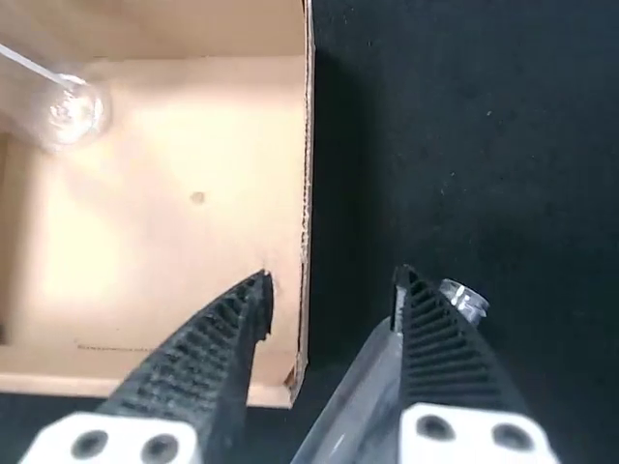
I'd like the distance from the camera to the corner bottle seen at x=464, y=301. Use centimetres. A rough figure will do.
17 centimetres

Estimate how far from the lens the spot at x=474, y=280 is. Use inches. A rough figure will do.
7 inches

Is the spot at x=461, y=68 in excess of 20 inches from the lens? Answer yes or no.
no

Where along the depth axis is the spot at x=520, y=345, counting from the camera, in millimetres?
178 millimetres

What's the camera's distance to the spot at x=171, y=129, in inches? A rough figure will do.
9 inches

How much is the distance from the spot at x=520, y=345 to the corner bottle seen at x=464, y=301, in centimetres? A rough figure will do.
3 centimetres

